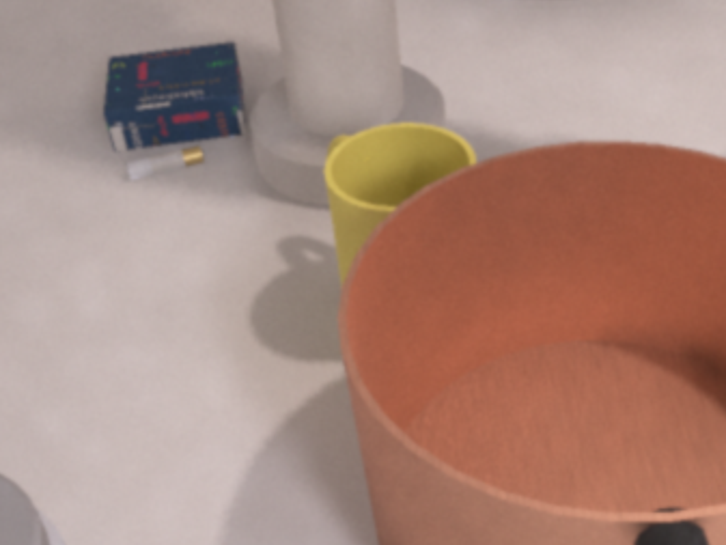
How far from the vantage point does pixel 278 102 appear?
681 mm

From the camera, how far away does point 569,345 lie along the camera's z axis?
21.46 inches

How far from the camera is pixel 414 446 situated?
36.1cm

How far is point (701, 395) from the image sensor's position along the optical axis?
512 millimetres

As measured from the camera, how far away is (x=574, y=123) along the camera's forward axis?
0.698m

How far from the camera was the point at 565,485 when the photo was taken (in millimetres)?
481

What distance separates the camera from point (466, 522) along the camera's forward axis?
361mm

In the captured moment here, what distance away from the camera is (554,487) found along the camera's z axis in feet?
1.577

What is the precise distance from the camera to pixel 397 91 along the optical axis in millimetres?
652
